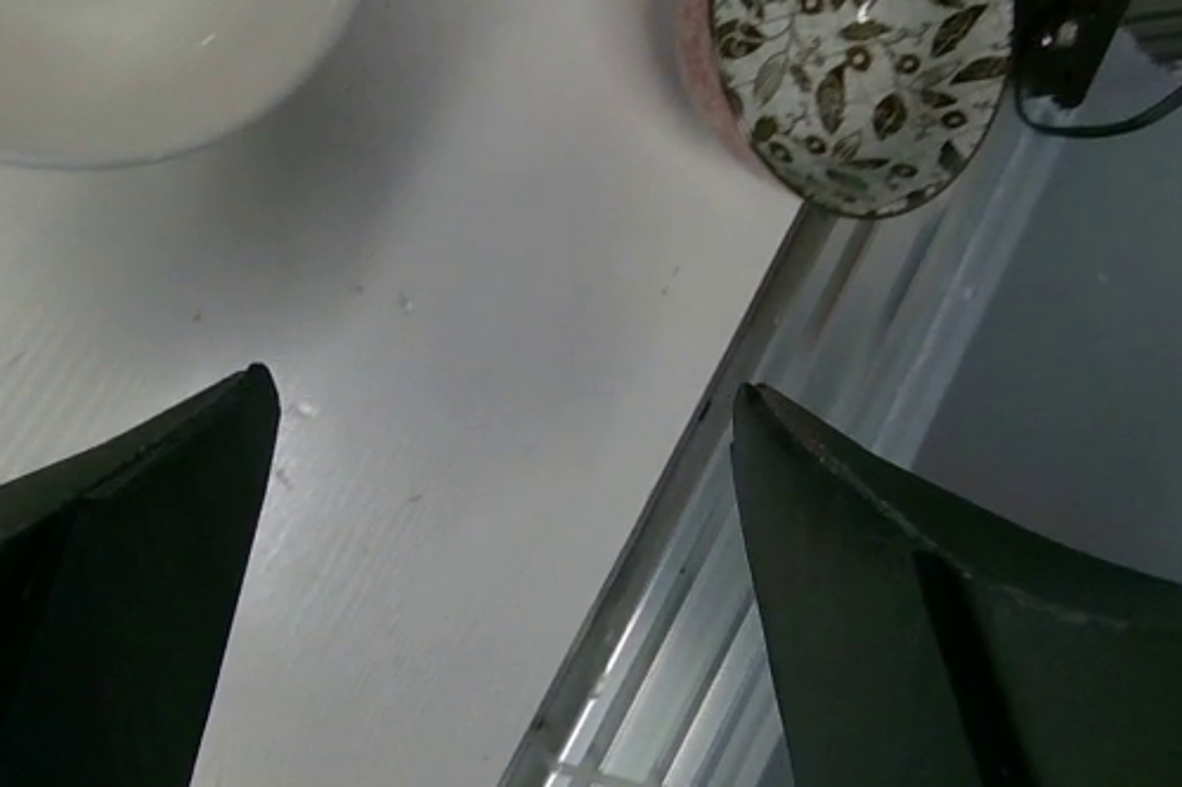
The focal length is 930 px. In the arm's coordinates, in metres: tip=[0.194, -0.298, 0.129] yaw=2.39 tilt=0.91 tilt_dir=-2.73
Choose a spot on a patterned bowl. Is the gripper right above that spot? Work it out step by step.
Patterned bowl: at (861, 1)
Spot straight below the gripper: (326, 327)
Offset right in the image ~ 0.175 m
Offset up in the image ~ 0.104 m
Image right, in the arm's axes = (cos(yaw), sin(yaw)) = (cos(2.39), sin(2.39)) = (-0.731, 0.683)
Image up, in the arm's axes = (-sin(yaw), cos(yaw)) = (-0.683, -0.731)
Move = offset right * image right + offset up * image up = 0.175 * (-0.731, 0.683) + 0.104 * (-0.683, -0.731) = (-0.199, 0.044) m
Goal = tip + move = (0.194, -0.298) + (-0.199, 0.044) = (-0.005, -0.254) m
Distance to move = sqrt((-0.199)**2 + 0.044**2) = 0.204 m
Lined up (within 0.02 m)? 0.204 >= 0.02, so no
